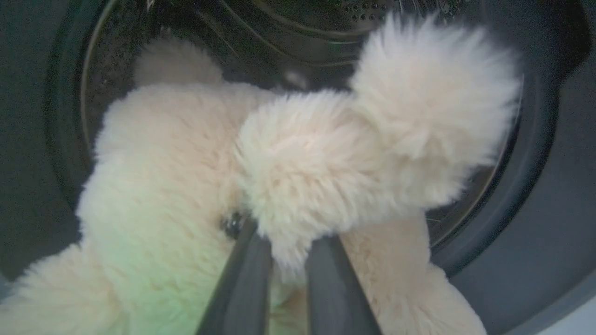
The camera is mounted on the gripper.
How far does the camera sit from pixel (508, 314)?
Around 14.2cm.

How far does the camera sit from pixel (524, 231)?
Around 14.4cm.

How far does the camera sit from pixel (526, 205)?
Around 14.4cm.

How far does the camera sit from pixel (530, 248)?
Around 13.9cm.

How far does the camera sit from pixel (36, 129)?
Around 10.8cm.

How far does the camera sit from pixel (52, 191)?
Around 12.2cm.

